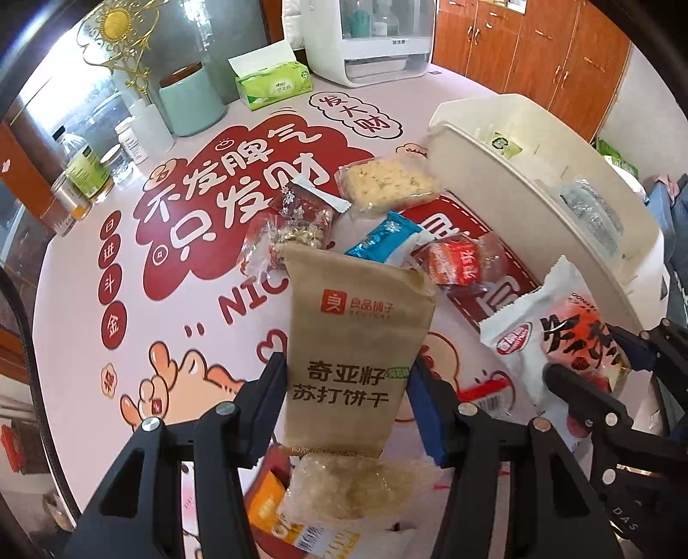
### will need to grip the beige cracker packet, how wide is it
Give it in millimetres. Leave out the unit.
53

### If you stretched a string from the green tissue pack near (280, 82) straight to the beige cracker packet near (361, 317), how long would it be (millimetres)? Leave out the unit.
486

